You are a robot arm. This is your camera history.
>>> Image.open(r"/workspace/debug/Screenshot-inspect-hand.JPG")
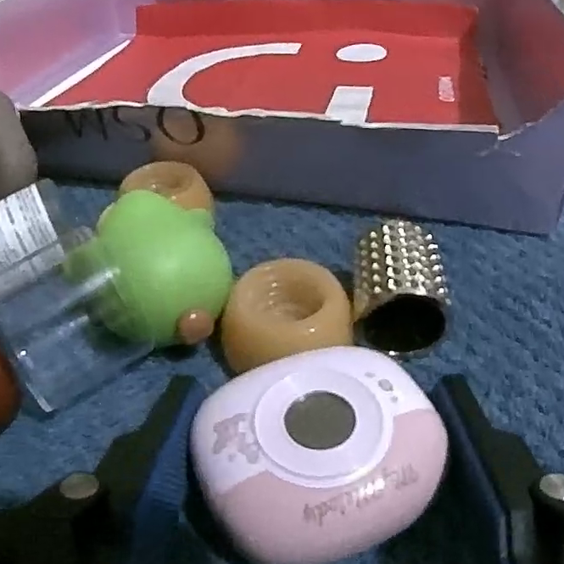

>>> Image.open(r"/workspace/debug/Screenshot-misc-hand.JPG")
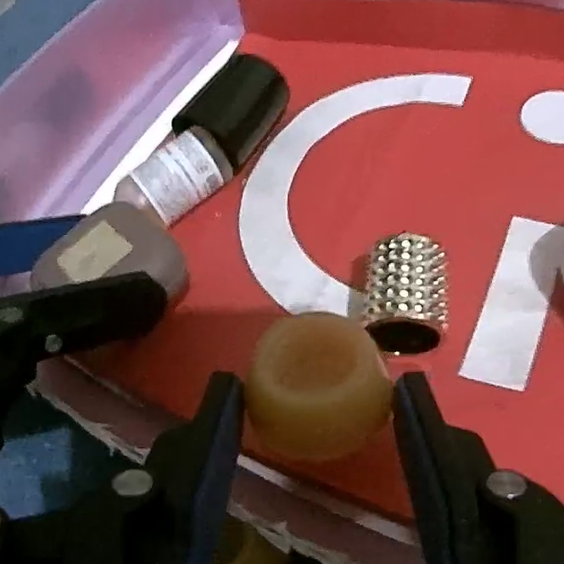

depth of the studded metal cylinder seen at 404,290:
14cm
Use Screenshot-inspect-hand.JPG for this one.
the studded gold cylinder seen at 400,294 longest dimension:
4cm
